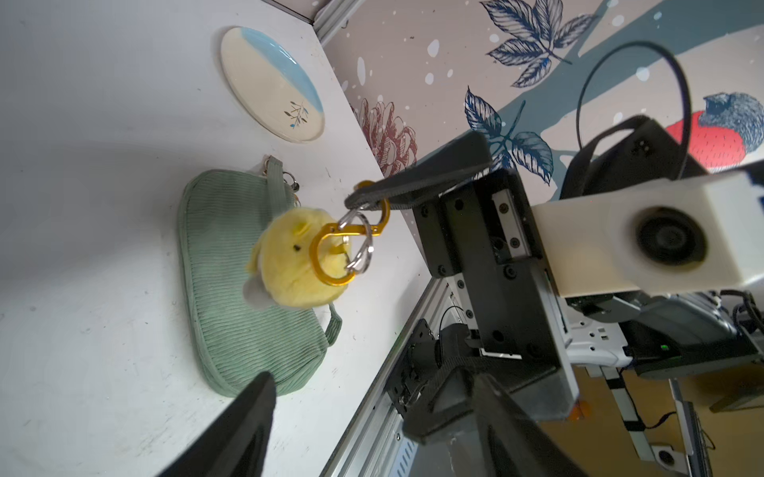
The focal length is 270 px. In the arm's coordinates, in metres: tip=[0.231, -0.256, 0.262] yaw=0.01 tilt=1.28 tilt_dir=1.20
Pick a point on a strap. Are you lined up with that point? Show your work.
Strap: at (335, 323)
Where the gripper would land if lowered straight down: (149, 417)
Error right in the image ~ 0.172 m
Error up in the image ~ 0.112 m
Image right, in the arm's axes = (cos(yaw), sin(yaw)) = (cos(0.01), sin(0.01)) = (1.000, 0.010)
Image up, in the arm's axes = (-sin(yaw), cos(yaw)) = (-0.010, 1.000)
Move = error right * image right + error up * image up = 0.172 * (1.000, 0.010) + 0.112 * (-0.010, 1.000) = (0.171, 0.114) m
Goal = tip + move = (0.231, -0.256) + (0.171, 0.114) = (0.402, -0.142) m
Distance to move = sqrt(0.171**2 + 0.114**2) = 0.206 m
Lined up (within 0.02 m)? 0.206 >= 0.02, so no
